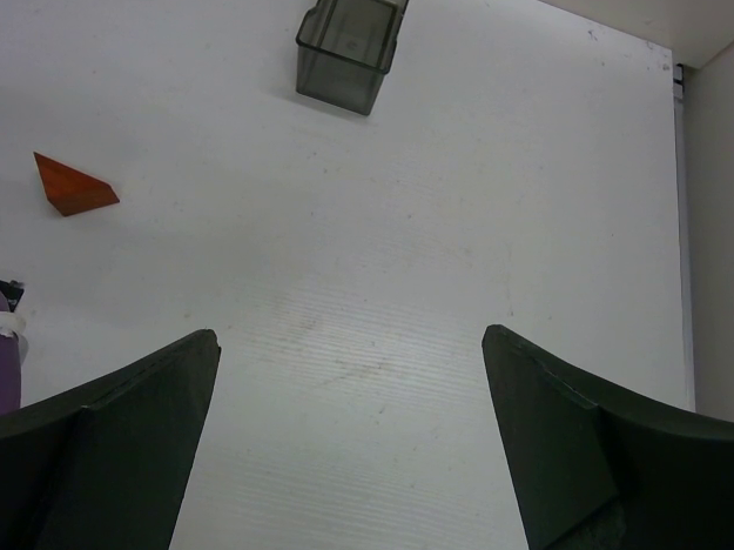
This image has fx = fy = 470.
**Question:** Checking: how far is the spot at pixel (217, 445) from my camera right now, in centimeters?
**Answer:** 32.7 cm

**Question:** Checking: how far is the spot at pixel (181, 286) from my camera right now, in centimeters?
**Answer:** 35.5 cm

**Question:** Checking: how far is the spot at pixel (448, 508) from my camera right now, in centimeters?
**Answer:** 34.7 cm

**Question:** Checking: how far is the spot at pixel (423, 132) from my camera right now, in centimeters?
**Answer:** 44.7 cm

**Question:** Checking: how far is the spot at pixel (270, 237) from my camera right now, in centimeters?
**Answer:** 38.2 cm

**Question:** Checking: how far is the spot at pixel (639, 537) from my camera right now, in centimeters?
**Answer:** 6.8 cm

